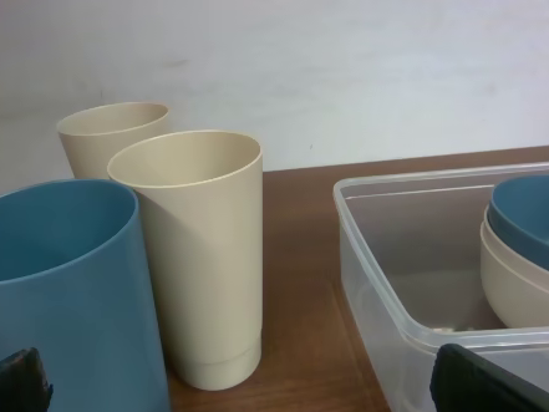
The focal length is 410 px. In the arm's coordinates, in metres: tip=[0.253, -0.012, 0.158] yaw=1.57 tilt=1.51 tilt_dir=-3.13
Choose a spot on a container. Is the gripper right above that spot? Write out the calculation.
Container: at (410, 213)
Going straight down, the gripper lands: below the image
Gap right in the image ≈ 0.140 m
Gap up in the image ≈ 0.252 m
Image right, in the arm's axes = (cos(yaw), sin(yaw)) = (cos(1.57), sin(1.57)) = (0.001, 1.000)
Image up, in the arm's axes = (-sin(yaw), cos(yaw)) = (-1.000, 0.001)
Move = gap right * image right + gap up * image up = 0.140 * (0.001, 1.000) + 0.252 * (-1.000, 0.001) = (-0.252, 0.140) m
Goal = tip + move = (0.253, -0.012) + (-0.252, 0.140) = (0.001, 0.128) m
Length of the move = sqrt((-0.252)^2 + 0.140^2) = 0.288 m
Lined up (within 0.02 m)? 0.288 >= 0.02, so no
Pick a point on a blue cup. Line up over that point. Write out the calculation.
Blue cup: at (50, 237)
Going straight down, the gripper lands: below the image
Gap right in the image ≈ -0.119 m
Gap up in the image ≈ 0.139 m
Image right, in the arm's axes = (cos(yaw), sin(yaw)) = (cos(1.57), sin(1.57)) = (0.001, 1.000)
Image up, in the arm's axes = (-sin(yaw), cos(yaw)) = (-1.000, 0.001)
Move = gap right * image right + gap up * image up = -0.119 * (0.001, 1.000) + 0.139 * (-1.000, 0.001) = (-0.139, -0.119) m
Goal = tip + move = (0.253, -0.012) + (-0.139, -0.119) = (0.114, -0.131) m
Length of the move = sqrt((-0.139)^2 + (-0.119)^2) = 0.183 m
Already lined up (within 0.02 m)? 0.183 >= 0.02, so no
